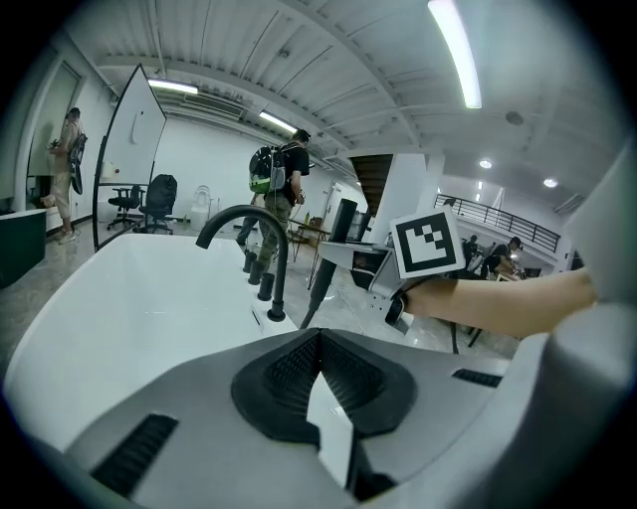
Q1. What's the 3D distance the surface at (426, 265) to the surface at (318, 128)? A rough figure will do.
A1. 3.8 m

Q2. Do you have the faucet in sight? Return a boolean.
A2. true

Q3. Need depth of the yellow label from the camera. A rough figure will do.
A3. can't see any yellow label

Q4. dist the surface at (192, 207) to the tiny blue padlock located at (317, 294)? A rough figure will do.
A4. not visible

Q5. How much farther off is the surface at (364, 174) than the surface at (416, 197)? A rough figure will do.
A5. 1.0 m

